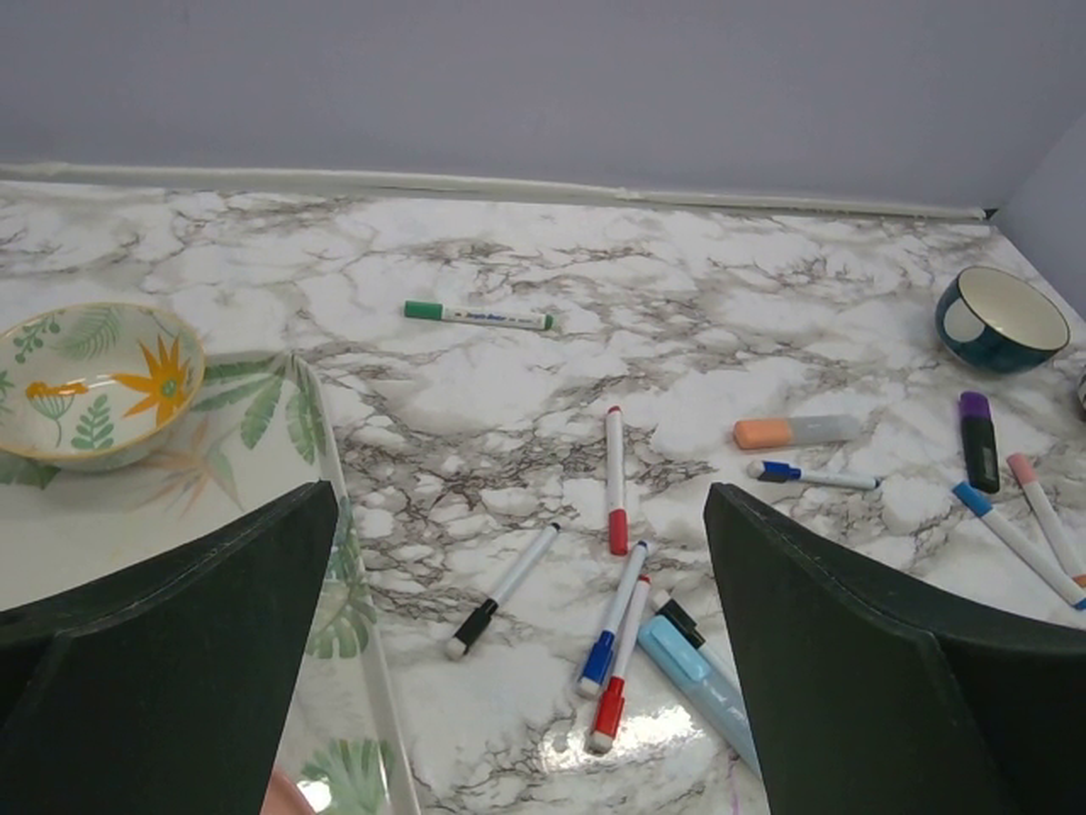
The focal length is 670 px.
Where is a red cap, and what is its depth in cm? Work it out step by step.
Position in the image: (608, 712)
Edge pixels: (604, 732), (618, 678)
Apparent span = √((618 - 604)² + (732 - 678)²) = 56 px
Actual span ≈ 3.1 cm
Depth = focal length × actual span / apparent span = 670 × 3.1 / 56 = 37.1 cm
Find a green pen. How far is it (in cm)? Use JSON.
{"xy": [416, 309], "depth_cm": 54.0}
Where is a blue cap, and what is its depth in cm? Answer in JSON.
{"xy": [962, 491], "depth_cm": 54.9}
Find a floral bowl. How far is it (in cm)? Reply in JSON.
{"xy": [99, 377], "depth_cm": 43.0}
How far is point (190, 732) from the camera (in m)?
0.09
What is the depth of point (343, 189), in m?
0.63
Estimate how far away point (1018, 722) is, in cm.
5.3
